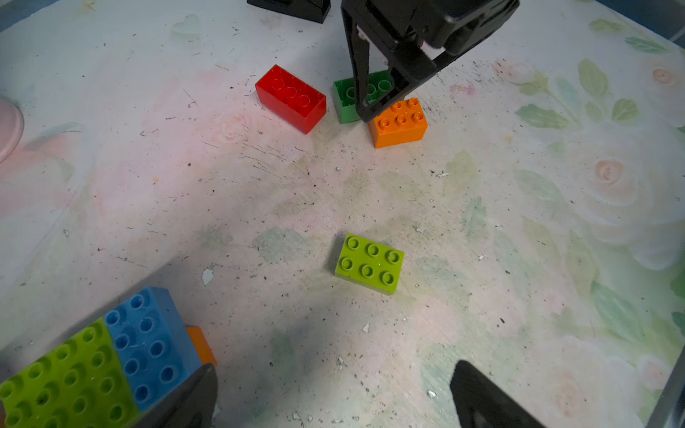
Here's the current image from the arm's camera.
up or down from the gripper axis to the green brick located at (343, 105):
up
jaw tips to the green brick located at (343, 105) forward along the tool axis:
19 centimeters
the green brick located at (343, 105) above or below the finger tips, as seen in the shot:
above
